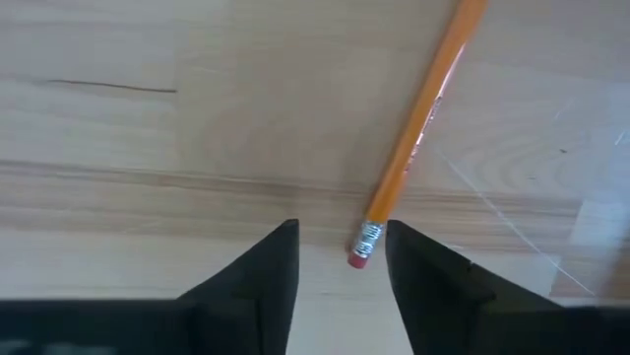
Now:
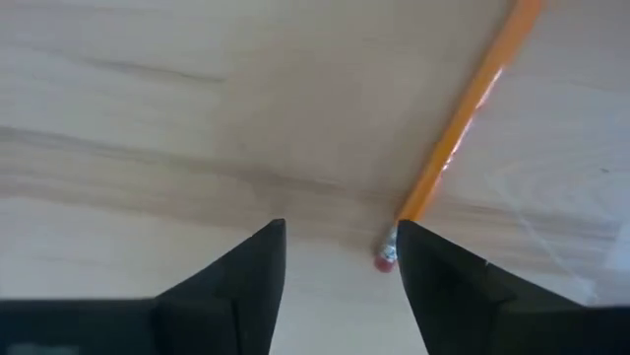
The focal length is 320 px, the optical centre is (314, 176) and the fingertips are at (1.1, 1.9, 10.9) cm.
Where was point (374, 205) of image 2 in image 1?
[343, 202]
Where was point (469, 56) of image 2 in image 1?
[423, 49]
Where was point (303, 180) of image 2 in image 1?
[272, 184]
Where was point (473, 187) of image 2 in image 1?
[440, 177]
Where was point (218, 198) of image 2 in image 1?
[192, 210]
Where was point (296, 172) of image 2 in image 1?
[265, 176]
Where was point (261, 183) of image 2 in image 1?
[232, 191]
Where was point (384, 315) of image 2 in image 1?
[363, 312]
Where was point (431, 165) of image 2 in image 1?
[397, 158]
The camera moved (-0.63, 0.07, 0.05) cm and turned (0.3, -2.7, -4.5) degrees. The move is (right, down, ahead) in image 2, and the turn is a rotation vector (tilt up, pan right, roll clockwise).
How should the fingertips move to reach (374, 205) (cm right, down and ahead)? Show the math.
In image 1: (343, 202)
Lens distortion: small
Corrected for the turn = (343, 202) rotated by (-0.3, 2.7, 4.5) degrees = (356, 207)
Shift in x = 356 - 374 = -18 px
Pixels from centre = 356 - 314 = 42 px
Depth = (focal length * move right - pixels from centre * move ahead) / shift = (320 * (-0.63) - 42 * 0.05) / (-18) = (-201.6 - 2.1) / (-18) = -203.7 / (-18) = 11.3 cm
Right of the camera = (x - centre x) * depth / focal length = (374 - 314) * 11.3 / 320 = 2.1 cm
Down from the camera = (y - centre y) * depth / focal length = (205 - 176) * 11.3 / 320 = 1.0 cm
From the fingertips = (right, down, depth) - fingertips = (2.1, 1.0, 11.3) - (1.1, 1.9, 10.9) = (1.0, -0.9, 0.4) cm
Between the fingers? maybe
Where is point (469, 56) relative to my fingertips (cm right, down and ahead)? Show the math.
In image 1: (423, 49)
Lens distortion: small
Corrected for the turn = (423, 49) rotated by (-0.3, 2.7, 4.5) degrees = (450, 58)
Shift in x = 450 - 469 = -19 px
Pixels from centre = 450 - 314 = 136 px
Depth = (focal length * move right - pixels from centre * move ahead) / shift = (320 * (-0.63) - 136 * 0.05) / (-19) = (-201.6 - 6.8) / (-19) = -208.4 / (-19) = 11.0 cm
Right of the camera = (x - centre x) * depth / focal length = (469 - 314) * 11.0 / 320 = 5.3 cm
Down from the camera = (y - centre y) * depth / focal length = (56 - 176) * 11.0 / 320 = -4.1 cm
From the fingertips = (right, down, depth) - fingertips = (5.3, -4.1, 11.0) - (1.1, 1.9, 10.9) = (4.2, -6.0, 0.1) cm
Between the fingers? no
